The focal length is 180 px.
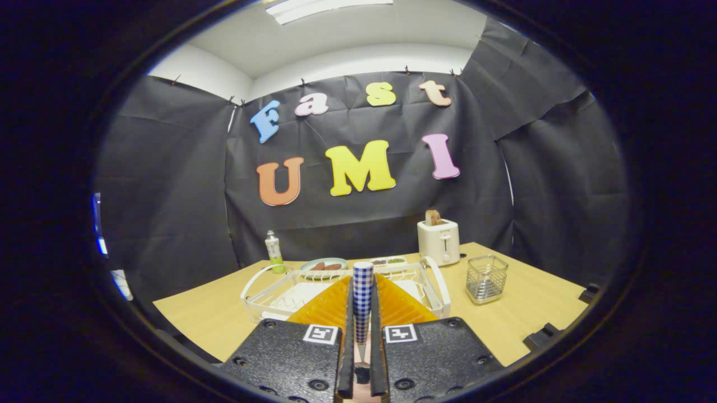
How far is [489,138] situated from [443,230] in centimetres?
82.7

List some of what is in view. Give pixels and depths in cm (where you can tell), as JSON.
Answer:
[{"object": "bottle", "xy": [274, 252], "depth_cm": 63.9}, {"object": "small dish", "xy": [388, 261]}, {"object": "spoon", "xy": [363, 302], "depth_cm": 10.3}, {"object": "metal mesh basket", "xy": [487, 278]}, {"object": "white toaster", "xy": [438, 240], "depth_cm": 54.0}, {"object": "pale plate", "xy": [340, 261], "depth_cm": 74.1}]

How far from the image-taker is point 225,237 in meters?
0.857

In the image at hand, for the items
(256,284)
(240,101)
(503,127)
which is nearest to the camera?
(256,284)

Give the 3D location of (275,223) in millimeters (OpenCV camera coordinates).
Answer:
(-489, 105, 913)

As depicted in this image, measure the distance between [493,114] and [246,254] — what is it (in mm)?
1814

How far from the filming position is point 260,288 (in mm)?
475

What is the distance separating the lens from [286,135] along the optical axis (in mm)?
936

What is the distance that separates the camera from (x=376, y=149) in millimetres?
916

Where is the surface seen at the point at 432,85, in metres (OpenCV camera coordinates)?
(0.472, -0.955, 0.896)

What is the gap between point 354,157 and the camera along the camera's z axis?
0.920m

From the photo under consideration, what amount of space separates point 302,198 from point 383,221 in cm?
44.3

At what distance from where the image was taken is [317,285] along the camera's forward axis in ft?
1.562

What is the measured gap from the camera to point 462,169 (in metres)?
0.869

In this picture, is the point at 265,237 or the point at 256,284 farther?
the point at 265,237

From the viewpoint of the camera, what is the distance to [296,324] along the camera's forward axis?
0.060 meters

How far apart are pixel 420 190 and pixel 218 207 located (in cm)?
119.1

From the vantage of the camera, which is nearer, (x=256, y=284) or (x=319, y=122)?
(x=256, y=284)
